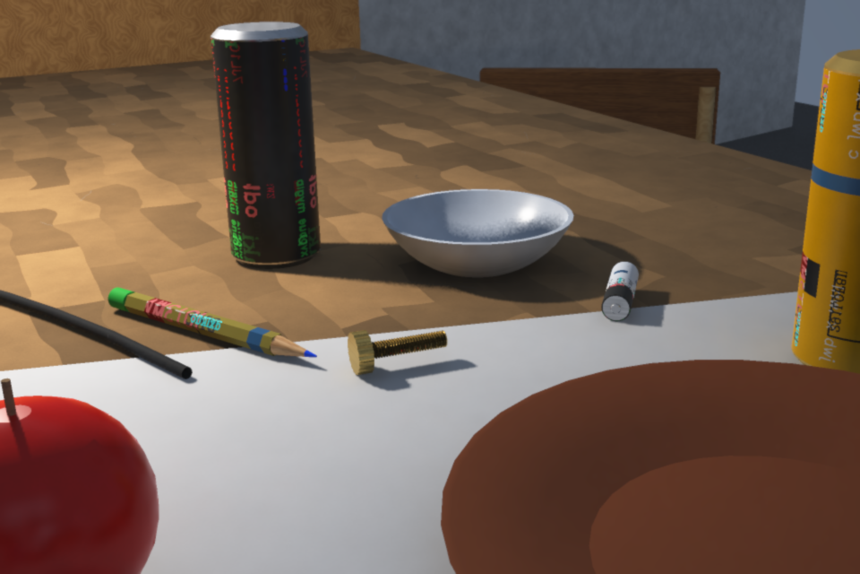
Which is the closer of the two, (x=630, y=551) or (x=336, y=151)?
(x=630, y=551)

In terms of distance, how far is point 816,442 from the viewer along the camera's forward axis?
370mm

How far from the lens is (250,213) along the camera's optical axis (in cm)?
57.1

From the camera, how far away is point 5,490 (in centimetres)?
25.8

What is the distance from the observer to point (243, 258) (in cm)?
58.4

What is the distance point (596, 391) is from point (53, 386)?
9.27 inches

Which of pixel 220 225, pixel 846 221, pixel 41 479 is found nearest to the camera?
pixel 41 479

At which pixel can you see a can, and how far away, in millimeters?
(267, 143), 555 millimeters

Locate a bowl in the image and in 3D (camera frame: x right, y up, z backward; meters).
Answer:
(477, 226), at (0.029, 0.037, -0.621)

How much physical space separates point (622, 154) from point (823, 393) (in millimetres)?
469

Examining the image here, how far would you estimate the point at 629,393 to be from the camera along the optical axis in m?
0.389

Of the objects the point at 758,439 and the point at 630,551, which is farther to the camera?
the point at 758,439

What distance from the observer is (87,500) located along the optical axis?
0.266 metres

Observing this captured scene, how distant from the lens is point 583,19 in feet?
13.794

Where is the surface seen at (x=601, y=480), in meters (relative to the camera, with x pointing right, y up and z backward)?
(0.060, -0.067, -0.351)

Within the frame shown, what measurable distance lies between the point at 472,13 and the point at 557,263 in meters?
3.420

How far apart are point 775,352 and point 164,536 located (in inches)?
11.06

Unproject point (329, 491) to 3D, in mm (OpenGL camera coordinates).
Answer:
(-36, -72, -360)

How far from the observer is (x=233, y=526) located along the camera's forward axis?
0.340 metres
